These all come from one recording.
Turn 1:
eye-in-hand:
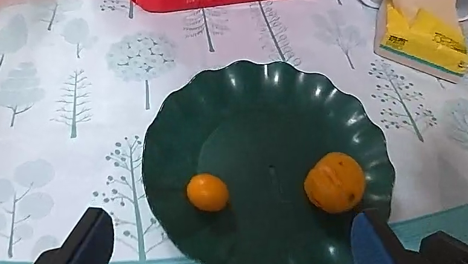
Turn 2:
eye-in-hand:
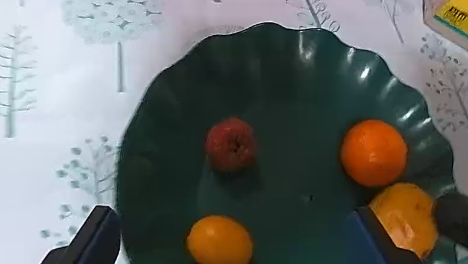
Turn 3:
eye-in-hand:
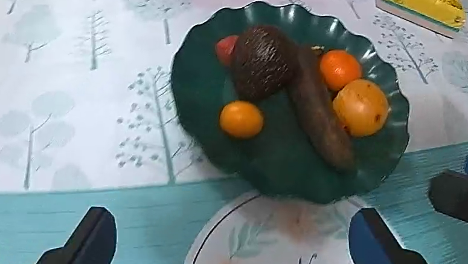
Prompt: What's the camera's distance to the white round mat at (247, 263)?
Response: About 27.1 centimeters

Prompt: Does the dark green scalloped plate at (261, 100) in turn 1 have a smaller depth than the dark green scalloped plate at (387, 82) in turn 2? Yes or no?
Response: No

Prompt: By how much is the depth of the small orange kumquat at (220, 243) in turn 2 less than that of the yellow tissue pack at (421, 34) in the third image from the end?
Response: 24.0 centimeters

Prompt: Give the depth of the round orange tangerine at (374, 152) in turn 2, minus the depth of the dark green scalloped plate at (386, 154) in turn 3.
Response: -10.1 centimeters

